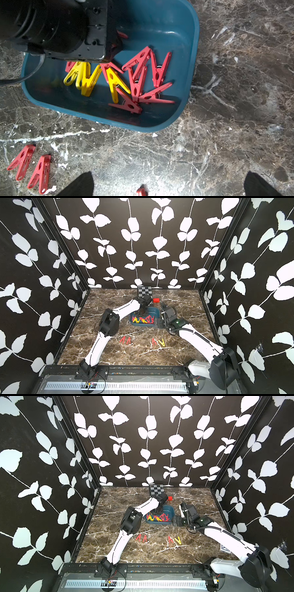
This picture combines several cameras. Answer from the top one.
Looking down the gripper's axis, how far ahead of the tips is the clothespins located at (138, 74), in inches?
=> Approx. 6.7 inches
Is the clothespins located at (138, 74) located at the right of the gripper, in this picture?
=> Nope
